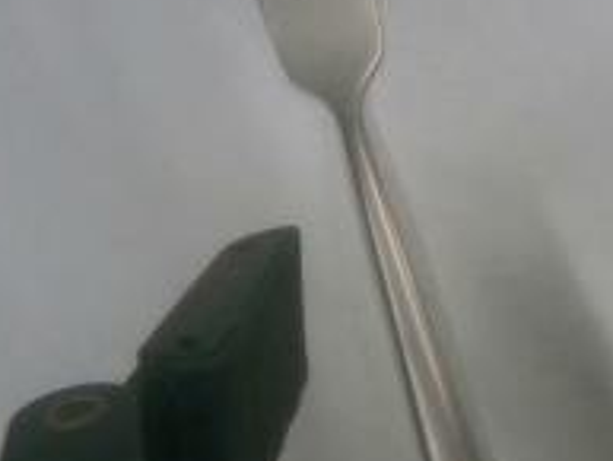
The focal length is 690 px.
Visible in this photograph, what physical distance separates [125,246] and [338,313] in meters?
0.048

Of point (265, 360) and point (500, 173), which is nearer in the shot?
point (265, 360)

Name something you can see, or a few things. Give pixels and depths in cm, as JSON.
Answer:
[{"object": "metal fork", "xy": [328, 42], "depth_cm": 15.1}]

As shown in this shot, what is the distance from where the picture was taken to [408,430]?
0.445 feet

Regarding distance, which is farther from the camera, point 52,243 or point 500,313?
point 52,243

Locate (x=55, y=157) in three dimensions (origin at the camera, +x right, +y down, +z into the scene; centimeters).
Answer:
(-5.3, -1.6, 16.2)

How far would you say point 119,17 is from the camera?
0.164 metres

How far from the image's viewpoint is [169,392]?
69 millimetres

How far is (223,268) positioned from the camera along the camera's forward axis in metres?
0.090

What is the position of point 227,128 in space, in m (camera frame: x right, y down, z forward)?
(-0.016, -0.022, 0.154)

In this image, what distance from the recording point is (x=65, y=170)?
0.161m

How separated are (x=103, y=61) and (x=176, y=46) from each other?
0.017 metres

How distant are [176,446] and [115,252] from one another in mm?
91

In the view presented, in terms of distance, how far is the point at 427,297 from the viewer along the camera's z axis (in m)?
0.138

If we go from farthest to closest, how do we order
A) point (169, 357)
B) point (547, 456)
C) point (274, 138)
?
1. point (274, 138)
2. point (547, 456)
3. point (169, 357)

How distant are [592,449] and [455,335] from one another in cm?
3.5

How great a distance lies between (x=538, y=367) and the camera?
0.433 feet

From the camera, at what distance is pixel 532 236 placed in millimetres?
136
